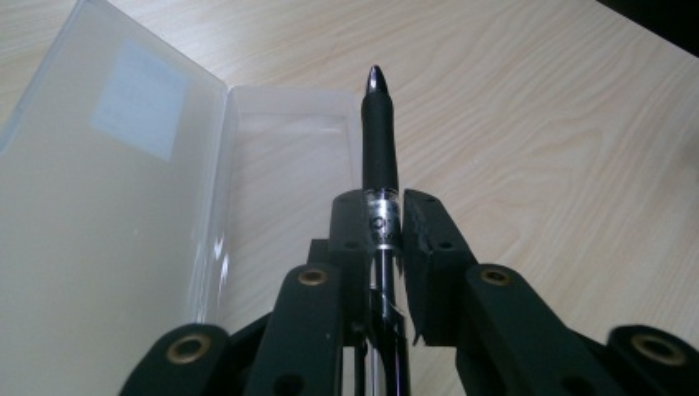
So how far is point (442, 127) from point (317, 225) in centimetres? No need to be exact. Just the number.
Answer:
11
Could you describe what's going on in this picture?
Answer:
A dark robotic gripper is around a black and silver pen above a light wood-grain surface, with an open clear plastic case beside it.
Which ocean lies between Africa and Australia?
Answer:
The Indian Ocean lies between Africa and Australia.
How much more distant than the black pen seen at (379, 149) is point (150, 61) in centimetres? No need to be exact. Just the number.
Answer:
5
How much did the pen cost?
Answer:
Can't tell from the photo
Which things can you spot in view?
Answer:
A pen, a clear plastic case, gripper jaws, a wooden surface
